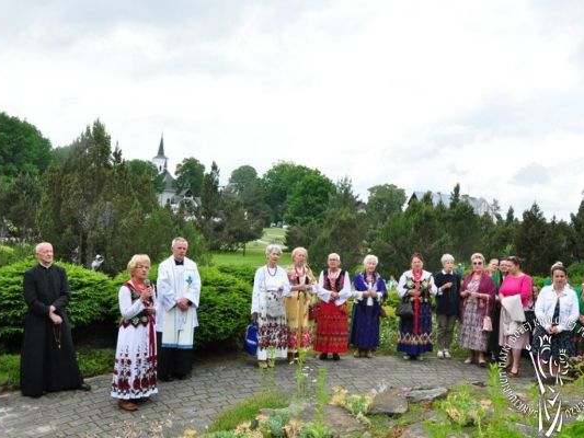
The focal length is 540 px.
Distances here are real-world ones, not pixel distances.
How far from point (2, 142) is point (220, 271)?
58.4 meters

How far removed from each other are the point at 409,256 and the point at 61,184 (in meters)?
10.5

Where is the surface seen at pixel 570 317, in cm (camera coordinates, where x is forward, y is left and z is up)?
(716, -370, -130)

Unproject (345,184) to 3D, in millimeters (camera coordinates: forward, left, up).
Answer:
(25697, -2555, 1640)

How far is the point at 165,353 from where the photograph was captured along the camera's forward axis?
24.3 ft

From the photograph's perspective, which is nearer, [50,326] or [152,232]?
[50,326]

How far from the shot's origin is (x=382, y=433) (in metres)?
5.11

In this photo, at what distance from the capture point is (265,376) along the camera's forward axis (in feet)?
25.0

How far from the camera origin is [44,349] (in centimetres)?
668

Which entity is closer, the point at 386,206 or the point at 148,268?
the point at 148,268

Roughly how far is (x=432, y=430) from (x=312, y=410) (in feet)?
6.35

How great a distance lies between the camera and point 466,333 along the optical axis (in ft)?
28.6

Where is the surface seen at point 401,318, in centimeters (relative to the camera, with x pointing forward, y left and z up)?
(886, -180, -163)

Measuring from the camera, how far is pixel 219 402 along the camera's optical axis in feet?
21.5

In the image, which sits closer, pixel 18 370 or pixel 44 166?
pixel 18 370

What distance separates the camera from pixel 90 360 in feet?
25.4

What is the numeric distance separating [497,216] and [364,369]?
46.1m

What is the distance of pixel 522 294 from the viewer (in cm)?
810

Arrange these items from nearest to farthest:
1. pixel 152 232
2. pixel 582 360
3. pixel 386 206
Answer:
pixel 582 360 → pixel 152 232 → pixel 386 206

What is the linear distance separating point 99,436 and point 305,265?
3.96m

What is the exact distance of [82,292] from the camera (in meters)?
8.01

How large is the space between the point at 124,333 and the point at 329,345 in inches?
137

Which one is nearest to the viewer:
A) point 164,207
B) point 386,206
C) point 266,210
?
point 164,207
